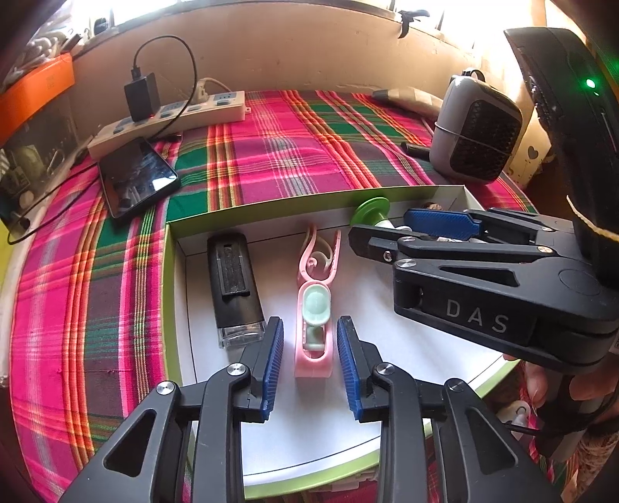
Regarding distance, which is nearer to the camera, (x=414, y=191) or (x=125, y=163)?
(x=414, y=191)

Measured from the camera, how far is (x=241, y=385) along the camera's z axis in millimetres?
72

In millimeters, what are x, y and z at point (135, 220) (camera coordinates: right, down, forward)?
(-150, -37, 164)

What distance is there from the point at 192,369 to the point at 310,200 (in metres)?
0.122

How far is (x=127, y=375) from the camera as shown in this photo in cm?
10.2

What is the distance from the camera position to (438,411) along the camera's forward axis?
0.060 meters

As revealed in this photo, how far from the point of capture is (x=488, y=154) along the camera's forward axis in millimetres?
201

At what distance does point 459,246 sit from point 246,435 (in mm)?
131

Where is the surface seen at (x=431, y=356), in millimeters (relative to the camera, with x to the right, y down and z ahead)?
(77, 59, 128)

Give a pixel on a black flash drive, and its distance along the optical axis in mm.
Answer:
(232,286), 119 mm

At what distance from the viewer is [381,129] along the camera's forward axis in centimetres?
29.7

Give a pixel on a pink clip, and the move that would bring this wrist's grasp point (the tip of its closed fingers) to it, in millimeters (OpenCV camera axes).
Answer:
(315,302), offset (3, -15, -12)

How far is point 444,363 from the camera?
126 millimetres

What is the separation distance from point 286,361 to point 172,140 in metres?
0.290

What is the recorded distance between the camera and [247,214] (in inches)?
5.47

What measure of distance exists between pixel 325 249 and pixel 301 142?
0.157 meters

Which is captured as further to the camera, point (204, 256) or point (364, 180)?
point (364, 180)

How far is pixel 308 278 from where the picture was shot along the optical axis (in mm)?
130

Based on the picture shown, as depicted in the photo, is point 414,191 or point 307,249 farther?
point 414,191
